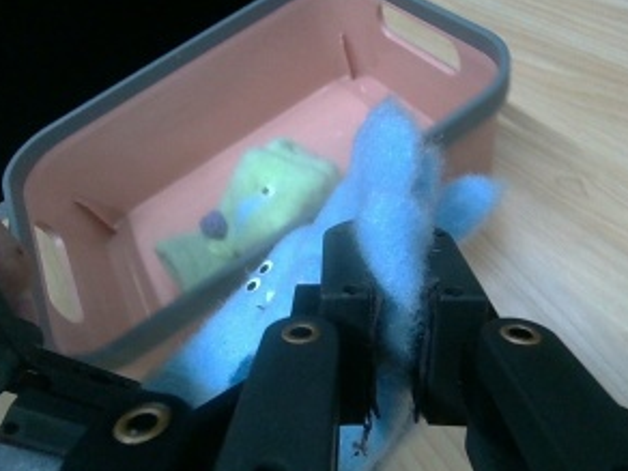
Q1. Q: distance between the bin located at column 205, row 102 and pixel column 373, row 69, in m?
A1. 0.131

Q2. Does pixel column 373, row 69 appear closer to the camera than pixel column 351, row 426 in this picture?
A2. no

Q3. Hey, which is nearer the camera, pixel column 216, row 289 or the bin located at column 205, row 102?
A3. pixel column 216, row 289

Q4. which of pixel column 138, row 353 and pixel column 205, row 59 does the camera see from farther away
A4. pixel column 205, row 59

Q5. How far do you reckon pixel column 351, row 426 is from pixel column 205, row 59, in m?
A5. 0.302

Q6. Let me know the depth of pixel column 345, row 112. Use m.
A6. 0.363

Q7. Quick check: how far is pixel column 317, row 26 from pixel column 138, row 353, in m?
A7. 0.267

Q8. Please report the distance between the lens and pixel column 317, row 26. Use m.
A8. 0.353

